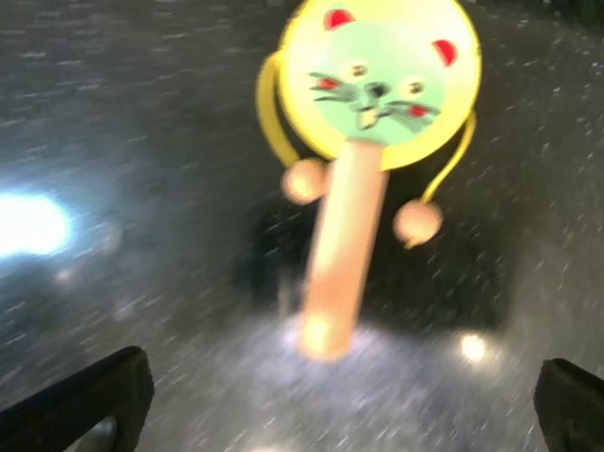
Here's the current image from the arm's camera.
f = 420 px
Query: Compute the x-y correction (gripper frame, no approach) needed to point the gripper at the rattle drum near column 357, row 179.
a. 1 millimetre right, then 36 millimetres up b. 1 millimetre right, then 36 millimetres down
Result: a
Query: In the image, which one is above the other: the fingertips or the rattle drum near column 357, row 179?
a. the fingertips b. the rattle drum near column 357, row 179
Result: b
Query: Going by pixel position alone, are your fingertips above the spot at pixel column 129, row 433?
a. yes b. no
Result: a
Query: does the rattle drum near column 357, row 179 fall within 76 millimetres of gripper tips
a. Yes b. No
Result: a
